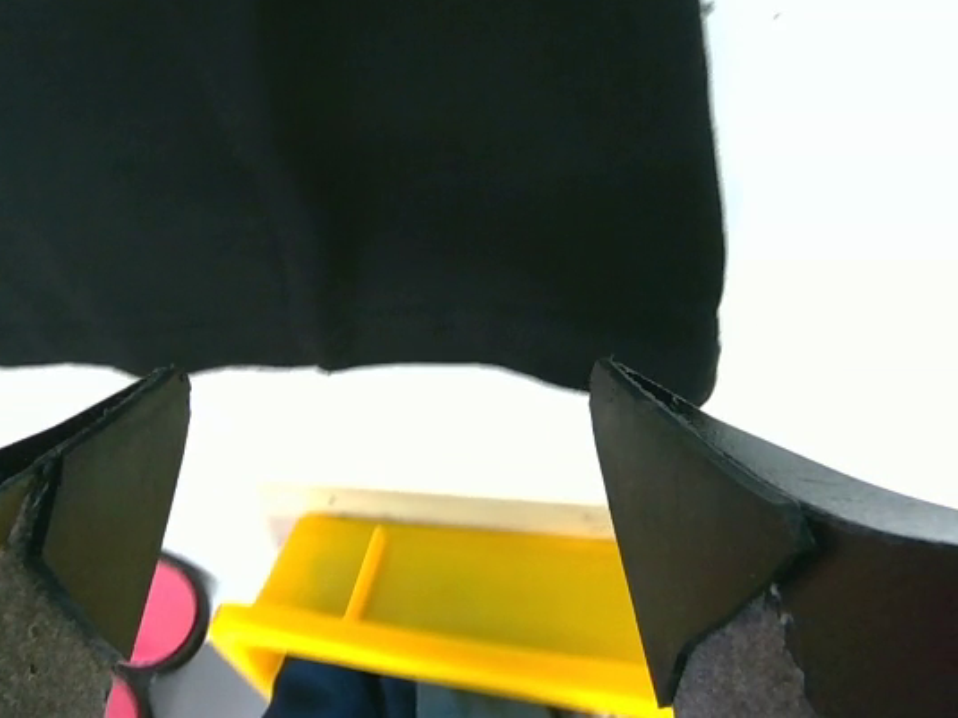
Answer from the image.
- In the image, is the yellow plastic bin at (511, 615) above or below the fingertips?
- Below
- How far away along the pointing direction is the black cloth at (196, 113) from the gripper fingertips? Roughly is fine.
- 7 centimetres
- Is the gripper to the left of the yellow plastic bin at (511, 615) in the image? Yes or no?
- Yes
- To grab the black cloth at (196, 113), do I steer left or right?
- Left
